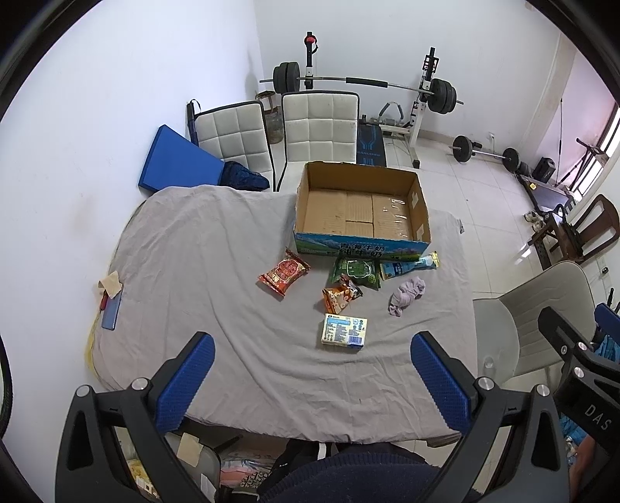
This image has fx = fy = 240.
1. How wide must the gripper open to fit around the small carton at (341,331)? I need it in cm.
Approx. 6.6 cm
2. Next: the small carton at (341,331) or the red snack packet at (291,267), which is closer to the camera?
The small carton
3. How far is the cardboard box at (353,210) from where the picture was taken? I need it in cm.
Approx. 67.7 cm
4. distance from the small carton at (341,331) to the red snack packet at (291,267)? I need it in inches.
Approx. 7.7 in
